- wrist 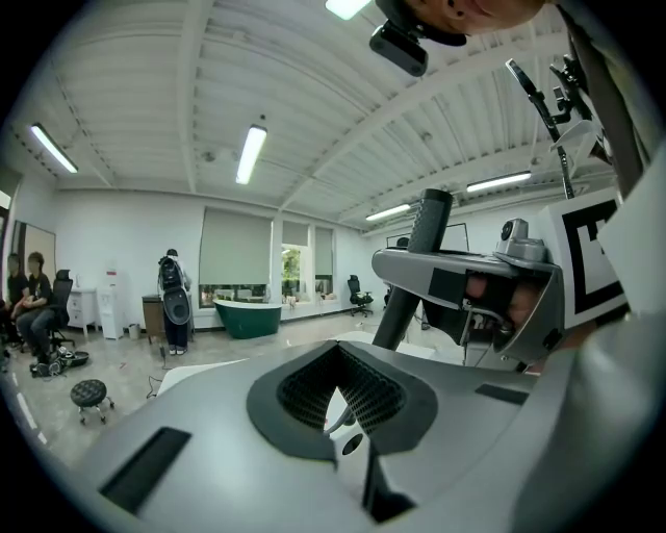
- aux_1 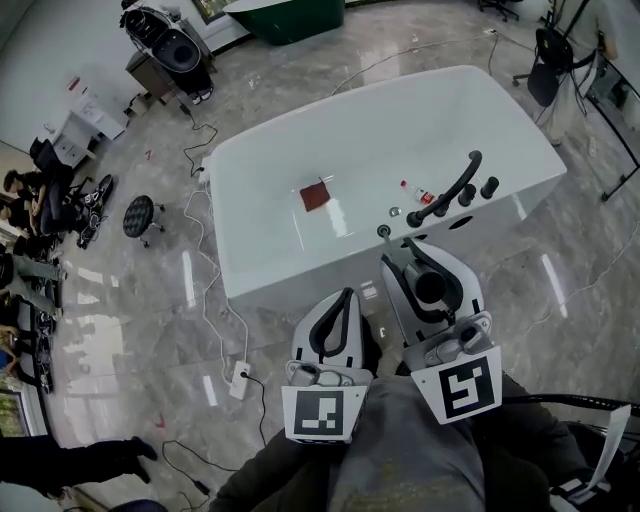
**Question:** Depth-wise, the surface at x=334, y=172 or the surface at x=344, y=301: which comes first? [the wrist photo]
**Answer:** The surface at x=334, y=172.

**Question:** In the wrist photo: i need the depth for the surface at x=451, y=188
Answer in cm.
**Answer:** About 284 centimeters.

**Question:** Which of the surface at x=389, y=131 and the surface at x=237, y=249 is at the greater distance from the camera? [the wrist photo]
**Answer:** The surface at x=237, y=249.

